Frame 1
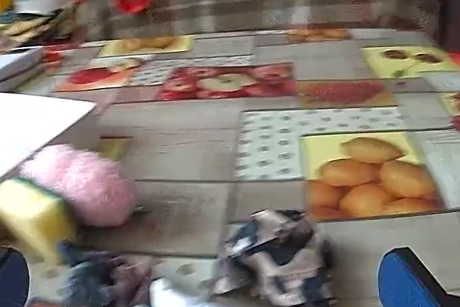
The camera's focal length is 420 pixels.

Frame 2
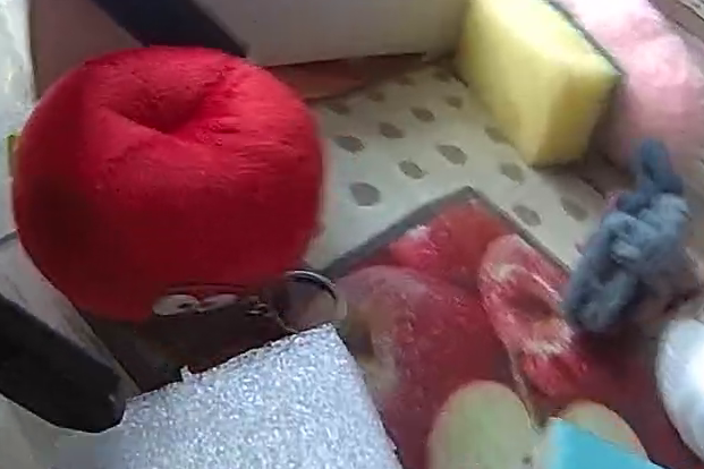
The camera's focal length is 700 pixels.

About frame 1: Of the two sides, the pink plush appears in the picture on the left.
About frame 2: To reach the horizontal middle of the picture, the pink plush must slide left.
